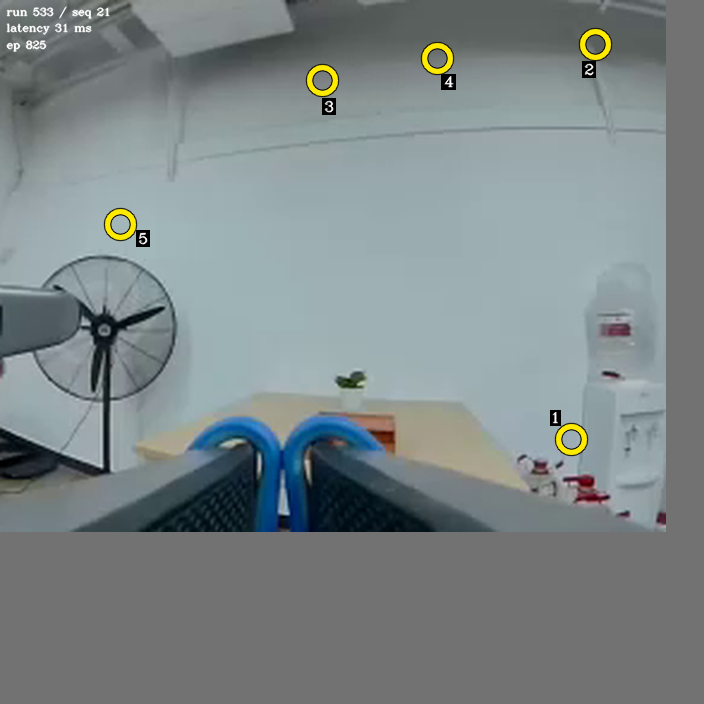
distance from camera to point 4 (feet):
6.2
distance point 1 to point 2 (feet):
7.2
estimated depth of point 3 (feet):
6.6
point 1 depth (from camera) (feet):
4.8
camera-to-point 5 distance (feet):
6.7
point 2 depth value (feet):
5.8
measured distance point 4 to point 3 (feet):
2.2
